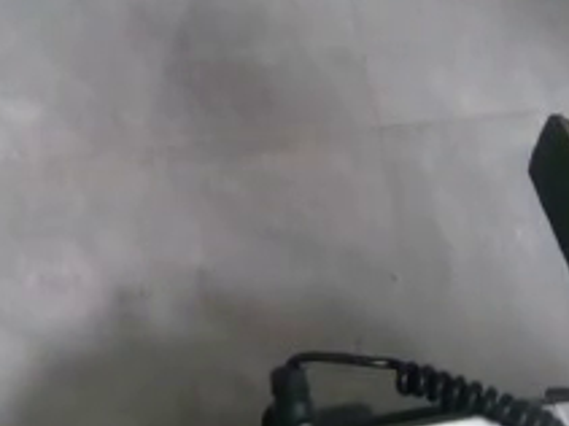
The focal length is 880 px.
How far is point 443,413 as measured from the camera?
54.7cm

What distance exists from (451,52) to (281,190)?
227 millimetres

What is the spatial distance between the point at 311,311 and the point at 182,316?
117 millimetres

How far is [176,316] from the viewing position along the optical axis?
75.9 cm

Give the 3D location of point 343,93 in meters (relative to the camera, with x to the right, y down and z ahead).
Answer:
(0.052, -0.114, 0.850)

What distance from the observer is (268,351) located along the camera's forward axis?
77.6 cm

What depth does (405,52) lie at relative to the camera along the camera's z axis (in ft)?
2.878

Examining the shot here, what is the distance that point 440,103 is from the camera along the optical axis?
87.6cm

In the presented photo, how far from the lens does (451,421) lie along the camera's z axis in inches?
21.35

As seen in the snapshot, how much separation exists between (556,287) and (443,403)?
0.351 m

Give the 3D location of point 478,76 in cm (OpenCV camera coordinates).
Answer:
(18.4, -13.4, 89.4)

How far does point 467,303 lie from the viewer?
84.0 cm

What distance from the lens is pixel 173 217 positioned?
0.778 m

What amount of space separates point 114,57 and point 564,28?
1.498 feet

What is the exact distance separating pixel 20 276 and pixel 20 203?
0.064 meters

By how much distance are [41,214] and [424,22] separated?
418mm

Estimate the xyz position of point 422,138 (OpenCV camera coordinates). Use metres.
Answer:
(0.125, -0.071, 0.862)

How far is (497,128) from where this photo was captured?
2.909 feet
